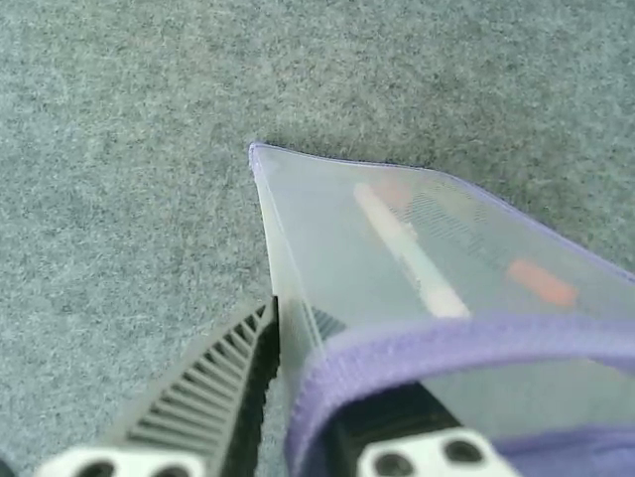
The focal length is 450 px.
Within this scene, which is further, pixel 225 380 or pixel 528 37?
pixel 528 37

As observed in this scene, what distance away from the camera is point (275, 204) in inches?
9.02

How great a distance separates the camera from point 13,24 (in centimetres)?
28.1

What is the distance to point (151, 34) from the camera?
0.285 m

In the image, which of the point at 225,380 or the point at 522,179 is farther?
the point at 522,179

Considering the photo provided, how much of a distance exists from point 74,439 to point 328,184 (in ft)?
0.707

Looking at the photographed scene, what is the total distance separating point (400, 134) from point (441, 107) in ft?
0.107

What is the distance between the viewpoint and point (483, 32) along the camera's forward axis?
298mm

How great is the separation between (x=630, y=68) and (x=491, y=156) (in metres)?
0.117

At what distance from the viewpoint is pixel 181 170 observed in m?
0.282

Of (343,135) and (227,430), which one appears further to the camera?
(343,135)

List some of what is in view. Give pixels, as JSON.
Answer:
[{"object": "pouch", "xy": [397, 258]}]

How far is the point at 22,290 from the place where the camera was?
273 mm

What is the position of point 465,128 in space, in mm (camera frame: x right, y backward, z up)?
(98, -294, 72)

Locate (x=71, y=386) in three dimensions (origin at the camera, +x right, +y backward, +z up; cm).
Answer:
(-14.7, -27.2, -8.9)

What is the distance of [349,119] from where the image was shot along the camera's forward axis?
0.290 meters

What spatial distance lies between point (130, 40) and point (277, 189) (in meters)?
0.145

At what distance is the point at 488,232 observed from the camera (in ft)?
0.857
